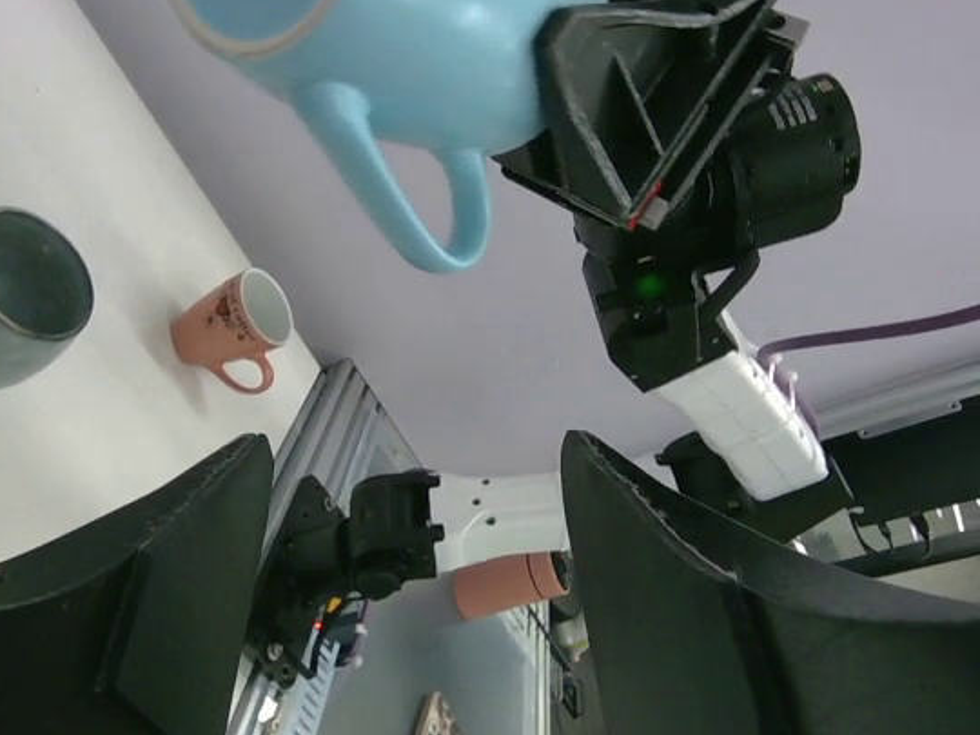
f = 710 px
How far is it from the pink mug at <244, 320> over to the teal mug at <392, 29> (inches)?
17.1 in
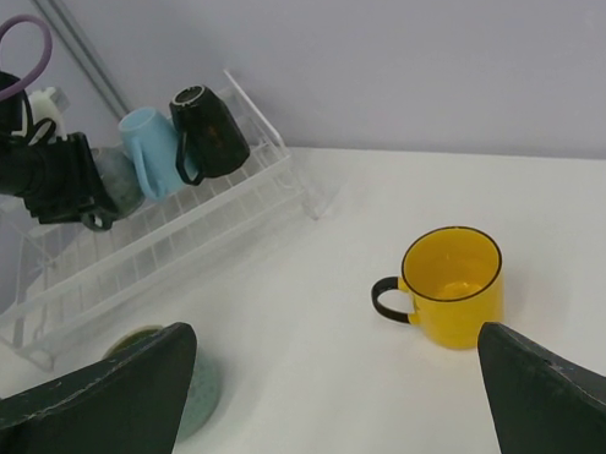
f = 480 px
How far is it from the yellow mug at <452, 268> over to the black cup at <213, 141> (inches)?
15.2 in
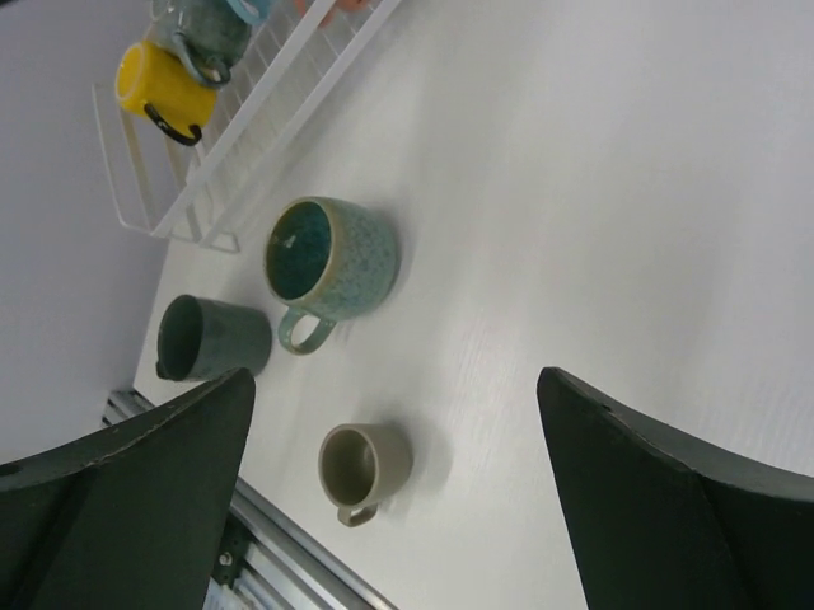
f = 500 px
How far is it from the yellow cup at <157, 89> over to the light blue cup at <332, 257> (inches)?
13.9 in
